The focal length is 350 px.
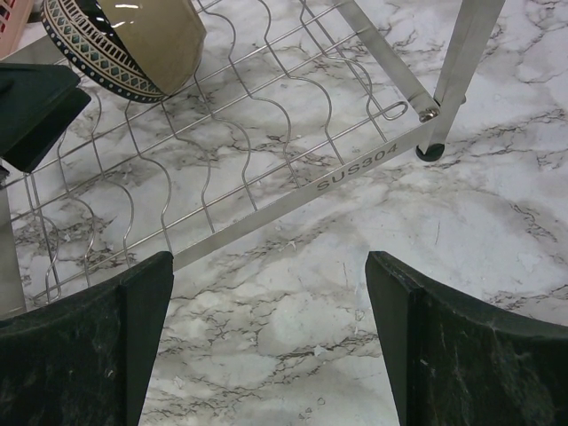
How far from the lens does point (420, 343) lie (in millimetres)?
94

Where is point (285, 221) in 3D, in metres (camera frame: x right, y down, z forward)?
(0.000, 0.006, 0.317)

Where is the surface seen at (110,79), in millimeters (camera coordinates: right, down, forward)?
(-137, -106, 271)

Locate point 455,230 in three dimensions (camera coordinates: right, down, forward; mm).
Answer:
(140, 13, 286)

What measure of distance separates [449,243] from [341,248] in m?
0.088

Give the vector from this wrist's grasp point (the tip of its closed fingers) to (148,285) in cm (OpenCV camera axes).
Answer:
(-4.1, 0.6, -2.9)

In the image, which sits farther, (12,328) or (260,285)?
(260,285)

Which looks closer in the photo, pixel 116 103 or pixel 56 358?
pixel 56 358

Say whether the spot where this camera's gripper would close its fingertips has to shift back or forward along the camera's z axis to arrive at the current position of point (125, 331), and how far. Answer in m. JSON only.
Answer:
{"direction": "back", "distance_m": 0.047}

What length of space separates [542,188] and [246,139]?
0.265m

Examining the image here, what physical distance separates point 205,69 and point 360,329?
0.317 meters

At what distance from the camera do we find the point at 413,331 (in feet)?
0.322

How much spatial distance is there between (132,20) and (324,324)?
0.902ft

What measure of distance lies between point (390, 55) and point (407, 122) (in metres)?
0.077

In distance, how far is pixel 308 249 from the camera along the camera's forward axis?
0.306 meters

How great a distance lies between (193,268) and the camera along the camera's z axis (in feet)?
1.056

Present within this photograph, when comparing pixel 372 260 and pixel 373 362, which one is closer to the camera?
pixel 372 260

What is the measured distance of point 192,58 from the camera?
11.89 inches

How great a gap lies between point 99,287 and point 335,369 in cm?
21.9

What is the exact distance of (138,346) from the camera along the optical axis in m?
0.111

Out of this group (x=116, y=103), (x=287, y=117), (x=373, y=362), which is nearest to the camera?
(x=373, y=362)

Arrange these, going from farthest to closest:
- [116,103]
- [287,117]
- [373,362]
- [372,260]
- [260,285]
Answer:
1. [116,103]
2. [287,117]
3. [260,285]
4. [373,362]
5. [372,260]

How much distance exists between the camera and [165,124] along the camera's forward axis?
1.243 ft

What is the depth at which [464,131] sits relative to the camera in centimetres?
30.9

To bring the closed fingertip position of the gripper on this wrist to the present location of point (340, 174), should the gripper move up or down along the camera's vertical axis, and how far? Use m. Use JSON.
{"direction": "up", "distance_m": 0.047}

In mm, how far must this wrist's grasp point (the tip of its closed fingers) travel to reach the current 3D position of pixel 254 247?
169

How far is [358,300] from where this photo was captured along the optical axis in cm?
28.5
